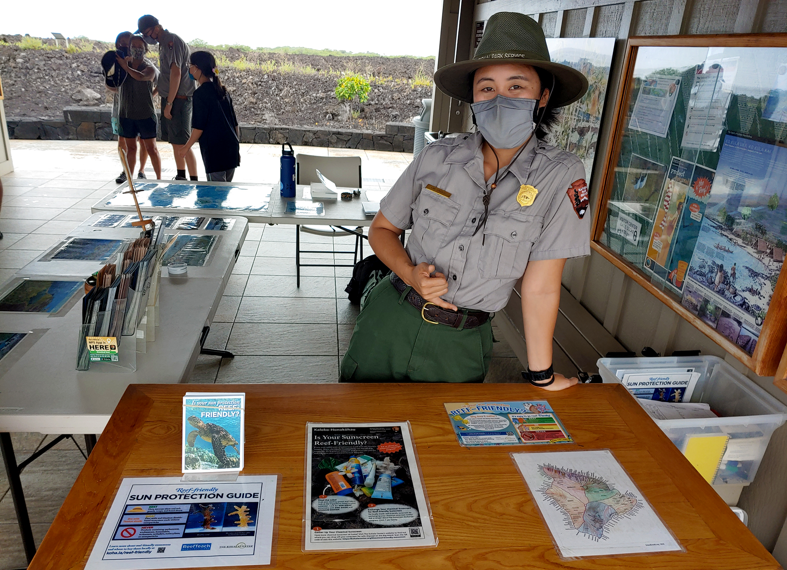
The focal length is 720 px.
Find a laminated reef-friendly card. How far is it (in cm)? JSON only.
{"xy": [212, 436], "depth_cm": 141.5}
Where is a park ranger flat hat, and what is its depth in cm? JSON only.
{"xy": [511, 49], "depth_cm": 166.9}
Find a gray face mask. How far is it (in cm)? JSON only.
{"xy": [505, 120], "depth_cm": 169.0}
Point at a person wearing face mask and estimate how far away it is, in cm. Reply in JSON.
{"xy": [479, 223], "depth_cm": 178.5}
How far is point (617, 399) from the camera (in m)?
1.750
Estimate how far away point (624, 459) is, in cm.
152.8
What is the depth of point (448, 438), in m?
1.550
